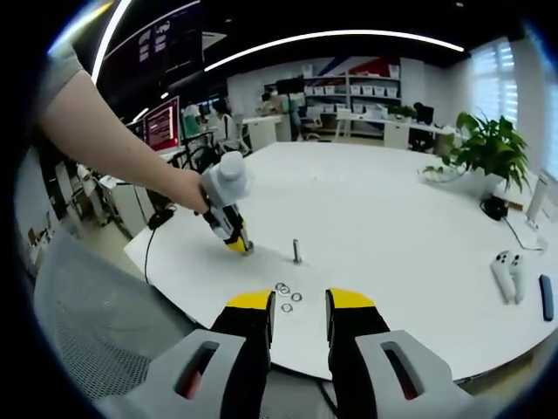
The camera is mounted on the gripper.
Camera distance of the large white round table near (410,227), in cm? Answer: 39.8 centimeters
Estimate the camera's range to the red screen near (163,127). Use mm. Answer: 649 millimeters
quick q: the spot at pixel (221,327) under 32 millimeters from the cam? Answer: No
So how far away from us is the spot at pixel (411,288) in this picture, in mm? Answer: 261 millimeters
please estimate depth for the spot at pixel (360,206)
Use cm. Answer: 49.8 centimeters
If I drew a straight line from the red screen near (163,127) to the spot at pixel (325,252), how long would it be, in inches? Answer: 34.2 inches
